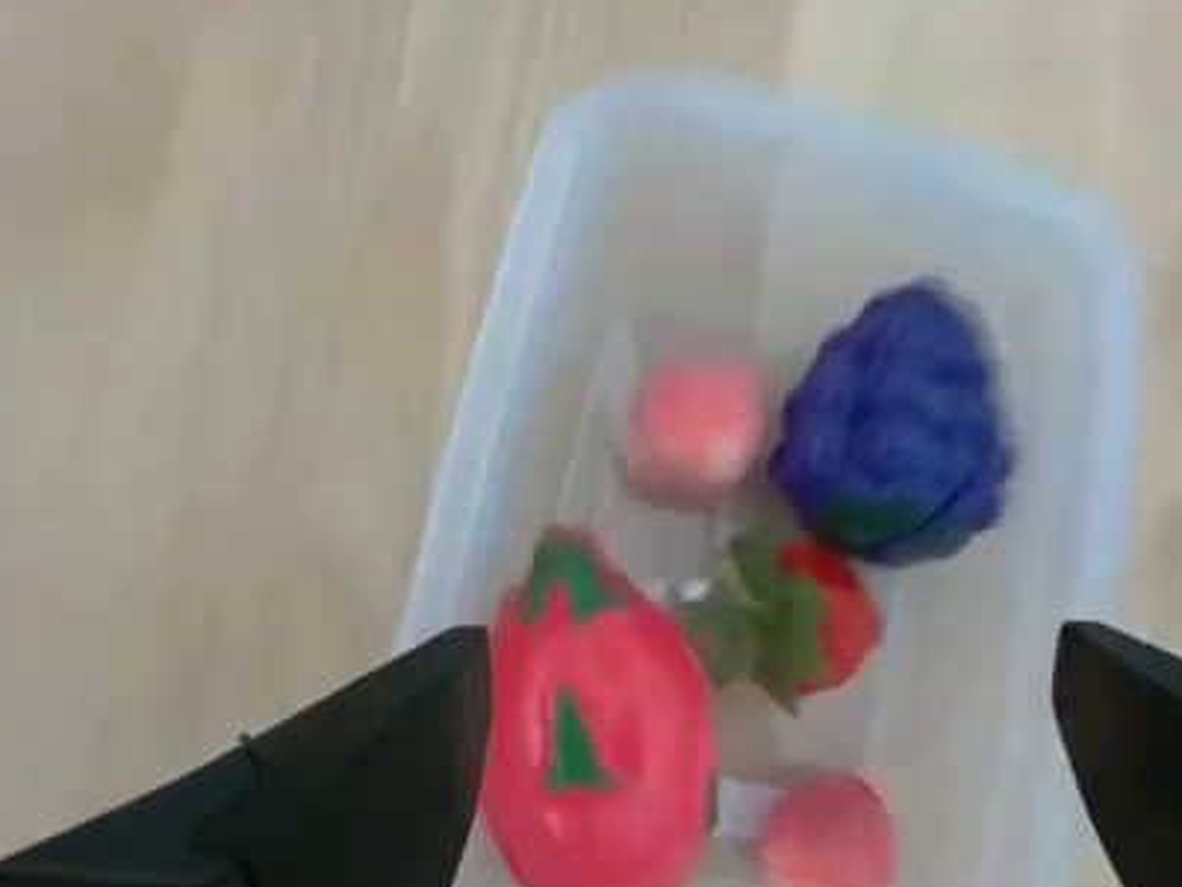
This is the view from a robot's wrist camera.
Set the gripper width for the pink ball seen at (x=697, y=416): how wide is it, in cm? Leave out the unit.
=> 2.8
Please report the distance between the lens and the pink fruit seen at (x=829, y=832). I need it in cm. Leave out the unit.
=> 19.4
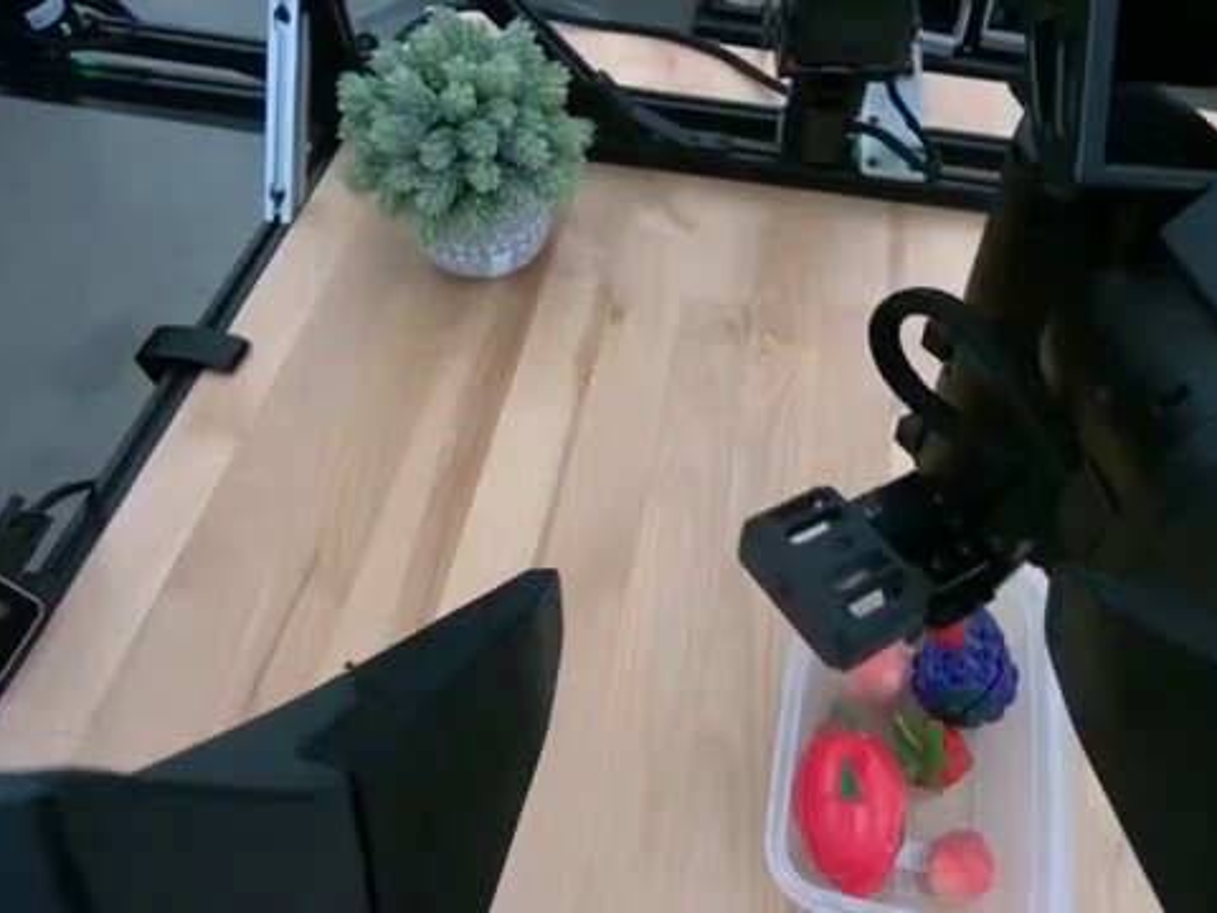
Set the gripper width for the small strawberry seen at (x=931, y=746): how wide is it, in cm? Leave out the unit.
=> 3.8
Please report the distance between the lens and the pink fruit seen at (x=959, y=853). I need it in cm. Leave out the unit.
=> 35.3
